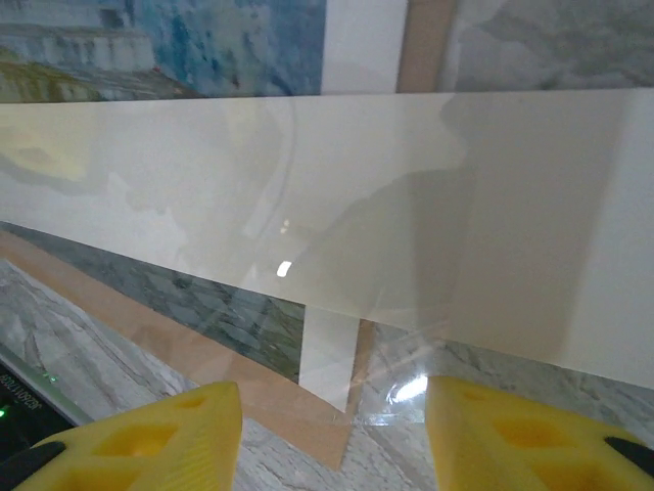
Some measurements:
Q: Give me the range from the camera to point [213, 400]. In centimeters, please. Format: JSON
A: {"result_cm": 7.9}
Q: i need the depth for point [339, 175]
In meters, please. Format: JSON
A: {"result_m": 0.087}
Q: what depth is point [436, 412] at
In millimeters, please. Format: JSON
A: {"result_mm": 85}
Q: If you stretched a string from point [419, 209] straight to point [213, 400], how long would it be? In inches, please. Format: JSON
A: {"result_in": 2.2}
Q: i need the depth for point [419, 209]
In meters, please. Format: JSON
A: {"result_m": 0.081}
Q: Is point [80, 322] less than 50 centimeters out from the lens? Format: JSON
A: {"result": true}
